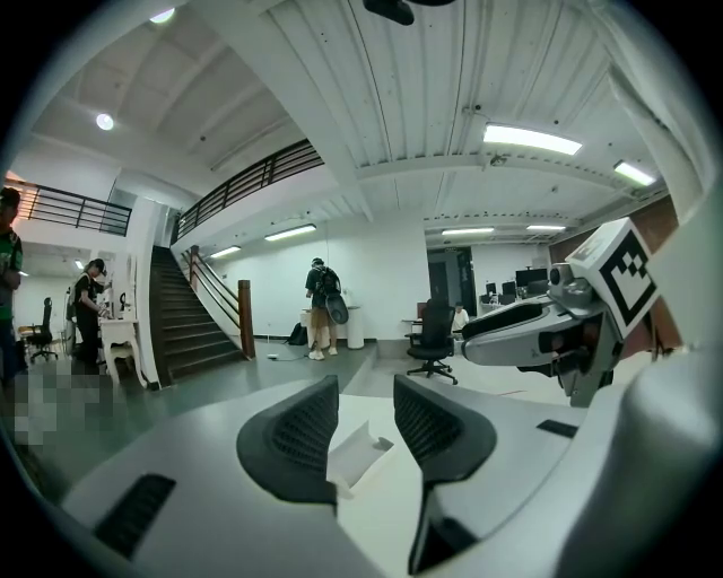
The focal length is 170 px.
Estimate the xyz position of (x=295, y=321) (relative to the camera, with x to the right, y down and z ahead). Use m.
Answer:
(-1.483, 0.659, 3.512)

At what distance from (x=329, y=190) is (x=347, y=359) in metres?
2.371

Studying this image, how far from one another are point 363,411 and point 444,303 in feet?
7.097

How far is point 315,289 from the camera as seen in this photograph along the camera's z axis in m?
2.528

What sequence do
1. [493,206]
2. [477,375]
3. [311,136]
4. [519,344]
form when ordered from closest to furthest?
1. [519,344]
2. [311,136]
3. [477,375]
4. [493,206]

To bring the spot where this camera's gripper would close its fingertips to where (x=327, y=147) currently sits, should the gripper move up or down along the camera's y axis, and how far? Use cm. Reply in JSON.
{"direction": "up", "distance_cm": 145.1}

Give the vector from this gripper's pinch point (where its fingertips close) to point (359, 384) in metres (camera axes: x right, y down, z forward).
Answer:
(-0.059, 1.066, 1.776)

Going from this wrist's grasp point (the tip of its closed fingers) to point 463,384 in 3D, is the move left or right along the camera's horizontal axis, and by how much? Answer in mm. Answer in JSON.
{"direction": "right", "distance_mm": 1199}

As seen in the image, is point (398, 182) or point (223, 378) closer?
point (223, 378)

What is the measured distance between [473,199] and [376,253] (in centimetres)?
213.9

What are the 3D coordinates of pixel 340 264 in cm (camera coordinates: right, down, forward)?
(-46.2, -51.5, 331.4)

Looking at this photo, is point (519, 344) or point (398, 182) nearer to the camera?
point (519, 344)

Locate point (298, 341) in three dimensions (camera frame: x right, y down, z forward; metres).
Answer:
(-1.295, 1.010, 3.195)

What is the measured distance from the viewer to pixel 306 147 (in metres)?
2.319

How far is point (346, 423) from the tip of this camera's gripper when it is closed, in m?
0.484

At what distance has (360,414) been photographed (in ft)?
1.578

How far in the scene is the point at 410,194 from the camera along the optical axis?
104.46 inches

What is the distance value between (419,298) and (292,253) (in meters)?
2.840

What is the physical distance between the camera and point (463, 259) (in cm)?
529.0

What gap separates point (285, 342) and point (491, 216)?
543.5cm

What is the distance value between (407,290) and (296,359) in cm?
218.6

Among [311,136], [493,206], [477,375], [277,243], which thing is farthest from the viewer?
[277,243]

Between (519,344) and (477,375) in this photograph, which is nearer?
(519,344)

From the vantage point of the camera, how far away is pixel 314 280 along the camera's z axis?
2523 millimetres

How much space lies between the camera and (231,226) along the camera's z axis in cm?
266.1

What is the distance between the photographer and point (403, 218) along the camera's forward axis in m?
3.111

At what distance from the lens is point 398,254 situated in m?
3.104
